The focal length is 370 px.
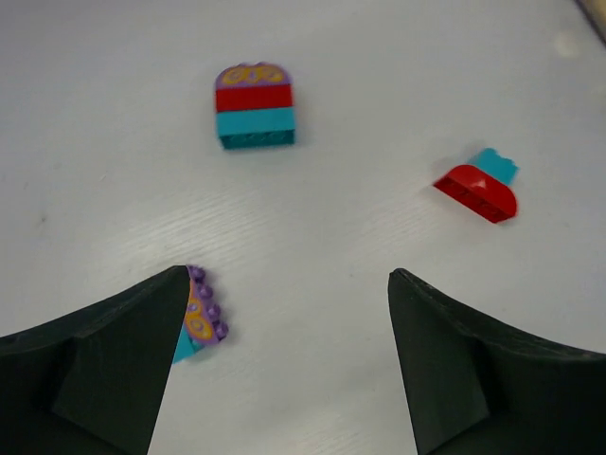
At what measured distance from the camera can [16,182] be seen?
0.312 meters

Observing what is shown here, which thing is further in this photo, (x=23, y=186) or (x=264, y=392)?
(x=23, y=186)

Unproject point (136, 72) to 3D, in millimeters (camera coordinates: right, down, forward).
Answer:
(-147, -145, 331)

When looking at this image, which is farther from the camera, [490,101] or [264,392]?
[490,101]

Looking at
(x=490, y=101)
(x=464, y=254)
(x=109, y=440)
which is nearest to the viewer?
(x=109, y=440)

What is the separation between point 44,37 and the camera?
0.335 metres

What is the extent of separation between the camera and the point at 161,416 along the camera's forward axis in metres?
0.285

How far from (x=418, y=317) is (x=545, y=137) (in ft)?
1.016

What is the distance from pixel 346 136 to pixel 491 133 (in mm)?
132

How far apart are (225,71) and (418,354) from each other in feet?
0.884

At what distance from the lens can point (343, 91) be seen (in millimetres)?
333

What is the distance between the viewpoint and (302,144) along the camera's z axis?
324 millimetres

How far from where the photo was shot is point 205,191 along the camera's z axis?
0.315 m

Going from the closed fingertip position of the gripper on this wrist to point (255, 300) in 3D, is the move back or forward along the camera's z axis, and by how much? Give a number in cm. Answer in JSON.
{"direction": "forward", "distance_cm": 15.2}

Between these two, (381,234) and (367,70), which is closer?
(381,234)

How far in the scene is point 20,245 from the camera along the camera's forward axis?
304 millimetres

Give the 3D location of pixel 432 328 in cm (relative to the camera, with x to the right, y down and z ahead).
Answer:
(3.6, 2.5, 9.9)

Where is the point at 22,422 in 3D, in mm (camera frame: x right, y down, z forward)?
(-49, 33, 64)

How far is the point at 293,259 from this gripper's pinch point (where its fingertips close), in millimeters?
158

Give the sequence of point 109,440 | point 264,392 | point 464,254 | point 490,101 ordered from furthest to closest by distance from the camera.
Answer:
point 490,101, point 464,254, point 264,392, point 109,440

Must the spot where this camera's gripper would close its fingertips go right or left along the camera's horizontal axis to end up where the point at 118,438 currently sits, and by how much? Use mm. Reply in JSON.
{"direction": "left", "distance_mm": 41}

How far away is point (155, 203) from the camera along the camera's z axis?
1.025 feet

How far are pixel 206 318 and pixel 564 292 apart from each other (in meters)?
0.294

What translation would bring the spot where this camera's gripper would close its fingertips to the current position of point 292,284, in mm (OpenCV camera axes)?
(0, 25, 155)

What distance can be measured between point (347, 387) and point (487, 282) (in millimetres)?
145

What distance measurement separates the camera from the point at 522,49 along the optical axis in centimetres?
34.4

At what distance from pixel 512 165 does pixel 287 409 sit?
26.4 centimetres
